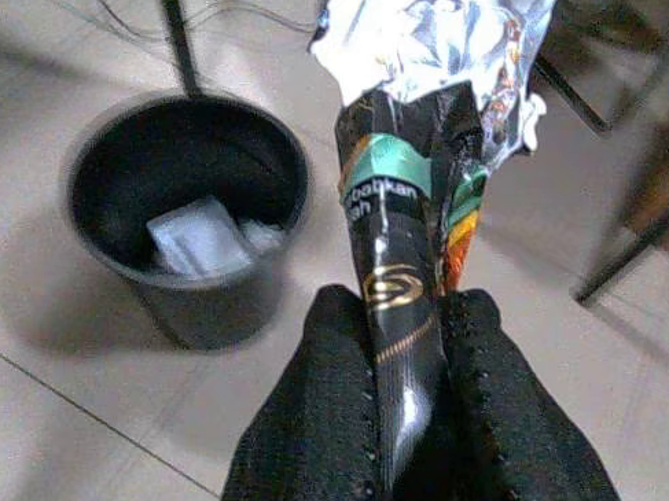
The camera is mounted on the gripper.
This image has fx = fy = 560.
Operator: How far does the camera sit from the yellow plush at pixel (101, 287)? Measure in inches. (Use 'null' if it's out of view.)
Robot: null
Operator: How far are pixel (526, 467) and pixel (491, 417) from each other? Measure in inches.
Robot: 0.3 in
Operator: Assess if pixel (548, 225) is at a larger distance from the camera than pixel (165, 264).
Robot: Yes
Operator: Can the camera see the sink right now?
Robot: No
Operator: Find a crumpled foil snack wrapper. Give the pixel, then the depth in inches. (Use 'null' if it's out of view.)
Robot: (432, 25), 4.3 in
